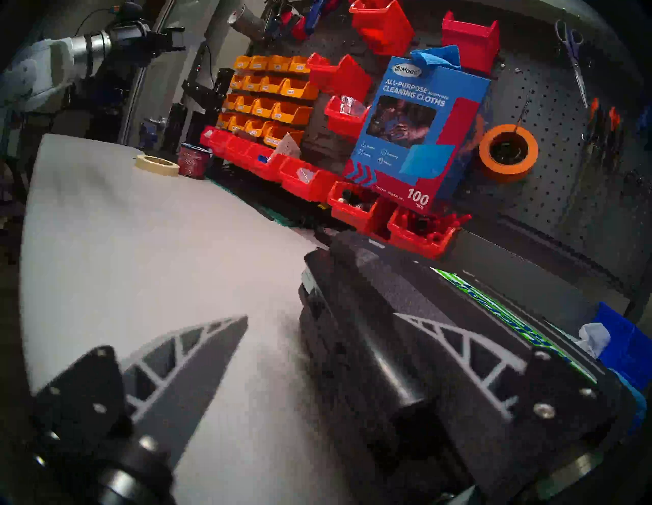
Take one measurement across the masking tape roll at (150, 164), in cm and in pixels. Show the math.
Real size ≈ 11.2 cm
Opposite edges: (136, 160), (178, 171)
Apparent size = √((178 − 136)² + (171 − 160)²) = 43 px
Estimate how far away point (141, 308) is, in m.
0.190
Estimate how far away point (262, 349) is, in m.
0.206
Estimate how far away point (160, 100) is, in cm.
133.7
